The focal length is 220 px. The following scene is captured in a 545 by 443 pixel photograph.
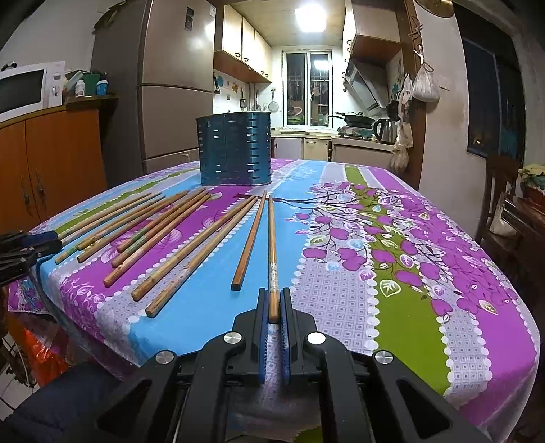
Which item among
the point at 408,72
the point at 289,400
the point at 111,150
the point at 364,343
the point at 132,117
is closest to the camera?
the point at 289,400

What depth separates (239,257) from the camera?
18.3cm

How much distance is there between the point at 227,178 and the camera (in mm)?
419

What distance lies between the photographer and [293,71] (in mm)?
3011

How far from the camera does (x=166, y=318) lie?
0.116 m

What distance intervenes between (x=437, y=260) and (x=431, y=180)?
134.4cm

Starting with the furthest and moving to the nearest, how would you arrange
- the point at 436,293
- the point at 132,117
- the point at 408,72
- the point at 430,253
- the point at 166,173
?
the point at 408,72 > the point at 132,117 > the point at 166,173 > the point at 430,253 > the point at 436,293

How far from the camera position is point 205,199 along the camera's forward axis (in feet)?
1.097

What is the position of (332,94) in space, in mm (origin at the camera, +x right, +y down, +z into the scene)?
(948, -2034, 3035)

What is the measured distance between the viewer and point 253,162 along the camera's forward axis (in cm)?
40.1

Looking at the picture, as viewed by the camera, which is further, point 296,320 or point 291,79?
point 291,79

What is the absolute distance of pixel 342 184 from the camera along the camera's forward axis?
1.296 feet

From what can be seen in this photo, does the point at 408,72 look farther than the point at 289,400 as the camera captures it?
Yes

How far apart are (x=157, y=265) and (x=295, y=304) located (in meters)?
0.122

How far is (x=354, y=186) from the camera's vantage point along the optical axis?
0.378 m

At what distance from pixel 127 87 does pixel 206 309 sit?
1124 mm

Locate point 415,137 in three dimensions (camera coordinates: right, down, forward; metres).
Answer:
(0.906, -0.552, 1.127)

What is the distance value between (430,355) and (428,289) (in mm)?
65

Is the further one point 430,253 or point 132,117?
point 132,117

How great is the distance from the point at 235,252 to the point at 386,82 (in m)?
2.374

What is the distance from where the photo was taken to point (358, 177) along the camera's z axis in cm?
50.9

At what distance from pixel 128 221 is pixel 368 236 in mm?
311

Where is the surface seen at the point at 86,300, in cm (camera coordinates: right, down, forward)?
(-14.4, 5.7, 11.8)
